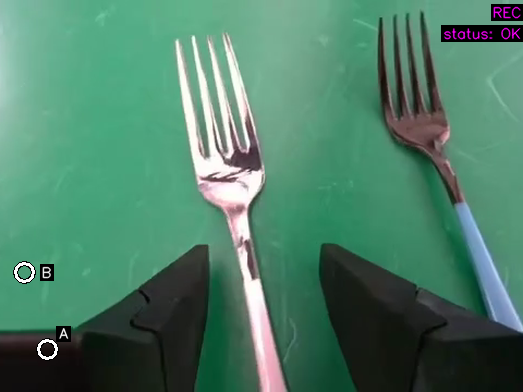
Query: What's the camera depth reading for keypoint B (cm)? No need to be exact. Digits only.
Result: 11
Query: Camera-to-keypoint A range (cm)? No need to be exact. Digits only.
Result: 3
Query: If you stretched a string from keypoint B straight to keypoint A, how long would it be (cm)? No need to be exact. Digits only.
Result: 9
